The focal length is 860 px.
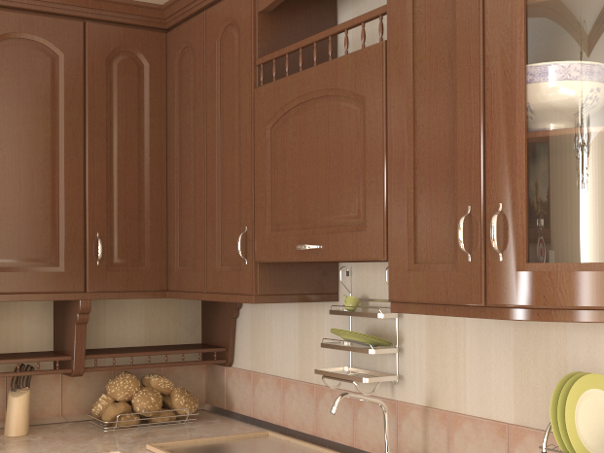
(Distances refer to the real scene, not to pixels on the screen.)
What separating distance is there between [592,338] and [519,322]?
20 cm

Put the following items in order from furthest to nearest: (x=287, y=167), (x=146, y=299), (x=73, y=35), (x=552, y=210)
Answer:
1. (x=146, y=299)
2. (x=73, y=35)
3. (x=287, y=167)
4. (x=552, y=210)

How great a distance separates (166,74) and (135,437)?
4.16 feet

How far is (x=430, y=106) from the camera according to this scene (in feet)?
6.26

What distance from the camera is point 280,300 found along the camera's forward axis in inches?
100

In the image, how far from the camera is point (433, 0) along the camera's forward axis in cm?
191

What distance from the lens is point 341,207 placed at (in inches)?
84.9

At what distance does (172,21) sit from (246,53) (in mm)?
553

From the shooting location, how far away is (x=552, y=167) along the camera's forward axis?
1670 mm

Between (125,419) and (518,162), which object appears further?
(125,419)

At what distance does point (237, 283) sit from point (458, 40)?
1069 millimetres

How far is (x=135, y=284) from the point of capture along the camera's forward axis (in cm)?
294

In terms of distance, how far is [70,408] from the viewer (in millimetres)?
3085

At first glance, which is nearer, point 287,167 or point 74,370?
point 287,167

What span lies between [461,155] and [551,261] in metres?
0.29

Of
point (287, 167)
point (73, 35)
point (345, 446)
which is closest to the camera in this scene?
point (287, 167)

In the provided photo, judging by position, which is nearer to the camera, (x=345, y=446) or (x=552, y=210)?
(x=552, y=210)

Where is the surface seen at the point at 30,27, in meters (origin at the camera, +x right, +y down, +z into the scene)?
(-0.88, -0.65, 2.78)

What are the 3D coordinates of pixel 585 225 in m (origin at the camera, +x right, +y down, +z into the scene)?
(0.52, 0.00, 1.64)

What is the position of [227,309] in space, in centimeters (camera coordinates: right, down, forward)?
(-28, 31, 323)

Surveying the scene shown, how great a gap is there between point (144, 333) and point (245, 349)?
42 cm

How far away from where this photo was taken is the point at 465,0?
1.81 meters

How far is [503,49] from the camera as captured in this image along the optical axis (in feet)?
5.67
